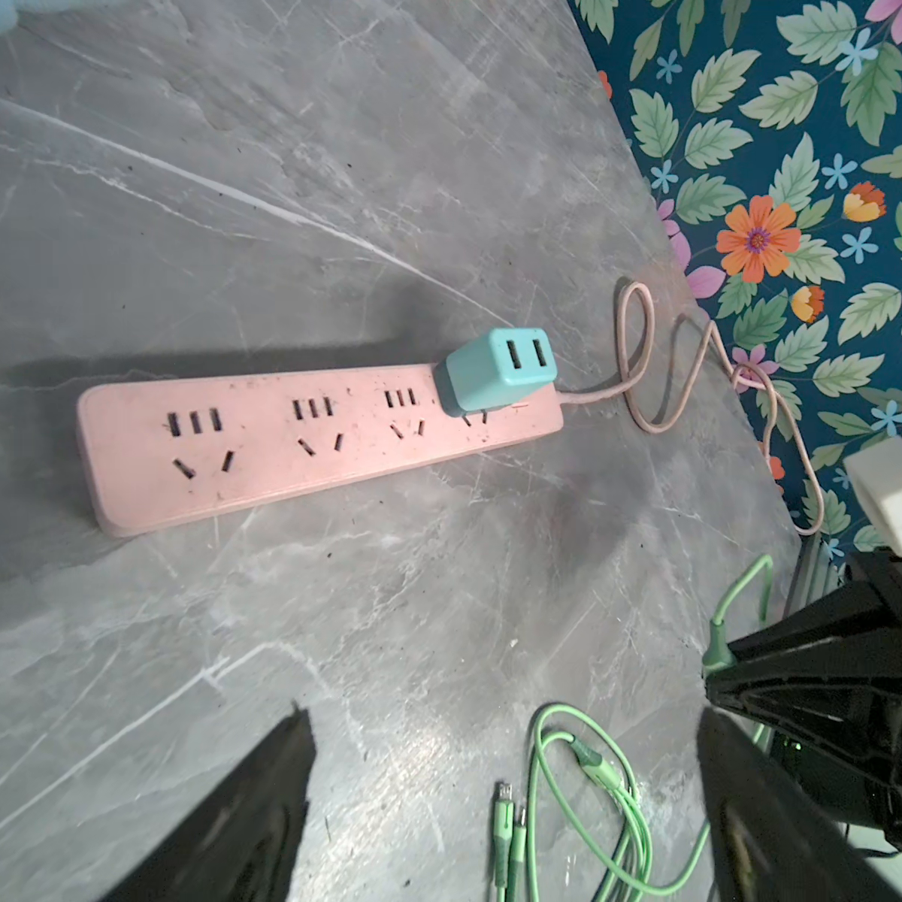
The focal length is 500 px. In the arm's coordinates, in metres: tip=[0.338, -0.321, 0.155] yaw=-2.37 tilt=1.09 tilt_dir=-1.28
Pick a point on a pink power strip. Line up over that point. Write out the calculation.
Pink power strip: at (196, 449)
Where the gripper would land: (266, 722)
Gap right in the image ≈ -0.049 m
Gap up in the image ≈ 0.080 m
Image right, in the arm's axes = (cos(yaw), sin(yaw)) = (cos(-2.37), sin(-2.37)) = (-0.717, -0.697)
Image up, in the arm's axes = (-sin(yaw), cos(yaw)) = (0.697, -0.717)
Move = gap right * image right + gap up * image up = -0.049 * (-0.717, -0.697) + 0.080 * (0.697, -0.717) = (0.091, -0.023) m
New position = tip + move = (0.338, -0.321) + (0.091, -0.023) = (0.429, -0.344) m
Distance to move = sqrt(0.091^2 + (-0.023)^2) = 0.094 m
Lined up already (within 0.02 m)? 0.094 >= 0.02, so no
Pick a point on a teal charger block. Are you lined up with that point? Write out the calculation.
Teal charger block: at (502, 367)
Where the gripper would land: (266, 722)
Gap right in the image ≈ 0.047 m
Gap up in the image ≈ 0.130 m
Image right, in the arm's axes = (cos(yaw), sin(yaw)) = (cos(-2.37), sin(-2.37)) = (-0.717, -0.697)
Image up, in the arm's axes = (-sin(yaw), cos(yaw)) = (0.697, -0.717)
Move = gap right * image right + gap up * image up = 0.047 * (-0.717, -0.697) + 0.130 * (0.697, -0.717) = (0.057, -0.126) m
New position = tip + move = (0.338, -0.321) + (0.057, -0.126) = (0.395, -0.447) m
Distance to move = sqrt(0.057^2 + (-0.126)^2) = 0.138 m
Lined up (within 0.02 m)? 0.138 >= 0.02, so no
